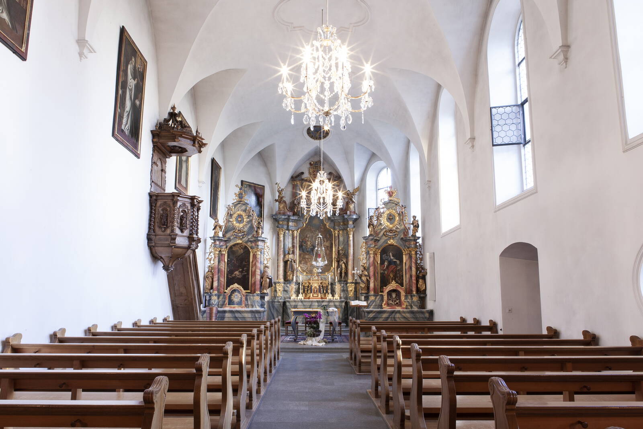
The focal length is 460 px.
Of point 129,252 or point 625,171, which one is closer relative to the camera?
point 625,171

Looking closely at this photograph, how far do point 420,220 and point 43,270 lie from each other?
13142mm

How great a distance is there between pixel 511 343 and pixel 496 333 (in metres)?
2.86

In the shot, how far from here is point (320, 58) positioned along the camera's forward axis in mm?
7676

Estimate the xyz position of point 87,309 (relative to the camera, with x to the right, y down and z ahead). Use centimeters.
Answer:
(-342, 139, 679)

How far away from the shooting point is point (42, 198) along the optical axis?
5.59 meters

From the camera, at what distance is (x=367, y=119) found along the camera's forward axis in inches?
640

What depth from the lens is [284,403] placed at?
6137 millimetres

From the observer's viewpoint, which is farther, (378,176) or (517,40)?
(378,176)

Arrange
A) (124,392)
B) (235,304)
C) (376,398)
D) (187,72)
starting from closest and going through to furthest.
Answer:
(124,392)
(376,398)
(187,72)
(235,304)

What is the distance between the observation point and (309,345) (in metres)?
11.9

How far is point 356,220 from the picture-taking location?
64.6 ft

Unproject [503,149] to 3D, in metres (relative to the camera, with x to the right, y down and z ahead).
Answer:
(3.66, -1.31, 9.34)

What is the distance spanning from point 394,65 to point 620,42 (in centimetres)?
670

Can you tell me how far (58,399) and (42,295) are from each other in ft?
4.81

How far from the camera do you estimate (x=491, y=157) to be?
31.0 feet

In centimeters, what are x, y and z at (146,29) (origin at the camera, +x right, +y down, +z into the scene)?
(-360, -381, 956)

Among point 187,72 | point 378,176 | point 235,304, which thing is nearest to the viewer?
point 187,72

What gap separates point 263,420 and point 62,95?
15.9ft

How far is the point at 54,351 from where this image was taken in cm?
484

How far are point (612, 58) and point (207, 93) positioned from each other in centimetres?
1027

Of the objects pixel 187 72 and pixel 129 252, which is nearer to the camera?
pixel 129 252

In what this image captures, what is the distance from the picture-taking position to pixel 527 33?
820cm
